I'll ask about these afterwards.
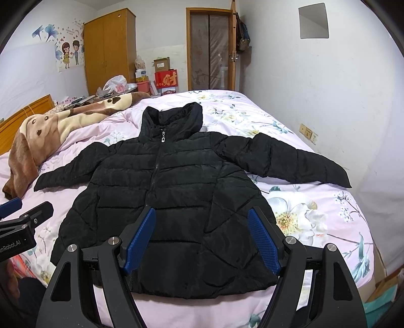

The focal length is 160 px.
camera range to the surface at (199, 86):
285.8 centimeters.
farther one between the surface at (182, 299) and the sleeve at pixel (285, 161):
The sleeve at pixel (285, 161).
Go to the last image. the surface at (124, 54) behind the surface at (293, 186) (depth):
128.8 centimeters.
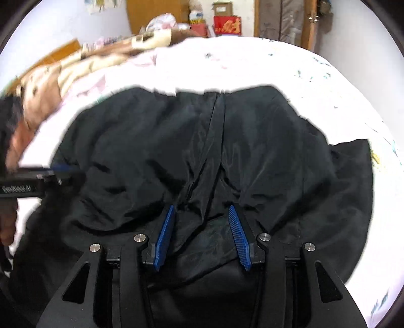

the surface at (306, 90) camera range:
27.1 centimeters.
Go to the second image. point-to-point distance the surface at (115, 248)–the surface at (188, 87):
33.2 centimeters.
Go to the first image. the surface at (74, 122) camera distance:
68.2 centimeters.
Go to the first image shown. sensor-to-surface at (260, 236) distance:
8.9 centimeters.
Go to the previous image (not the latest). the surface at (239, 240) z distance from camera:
24.0 centimeters.
